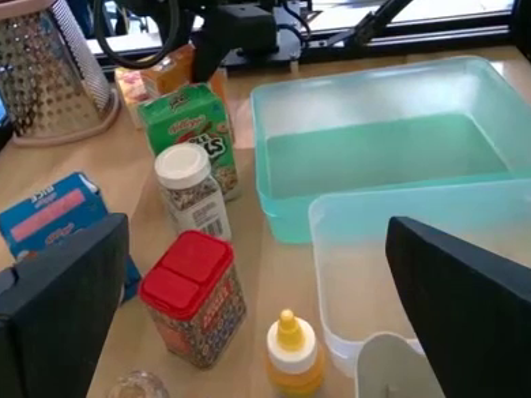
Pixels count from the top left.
Split the photo with one vertical cut so the yellow-capped bottle located at x=294, y=363 and the red-lidded jar located at x=191, y=295 land in different parts: is the red-lidded jar located at x=191, y=295 in the right or left part?
A) right B) left
-> B
When the yellow-capped bottle located at x=294, y=363 is spotted before the white-capped spice jar located at x=191, y=191 during a straight side-to-side glance across the photo, toward which side, right or left, is the glance moving?
A) right B) left
-> B
Turn the image a quarter turn counterclockwise. Which of the yellow-capped bottle located at x=294, y=363 or the red-lidded jar located at x=191, y=295 would then be further left?
A) the red-lidded jar B) the yellow-capped bottle
-> A
Scanning this photo from top to bottom, which of the white-capped spice jar located at x=191, y=191 or the yellow-capped bottle located at x=294, y=363 do you reach last?
A) the white-capped spice jar B) the yellow-capped bottle
-> B
If this were one lens of a stereo pair, which would show the larger disparity between left and right images: the white-capped spice jar located at x=191, y=191 or the yellow-capped bottle located at x=294, y=363?
A) the white-capped spice jar B) the yellow-capped bottle
-> B
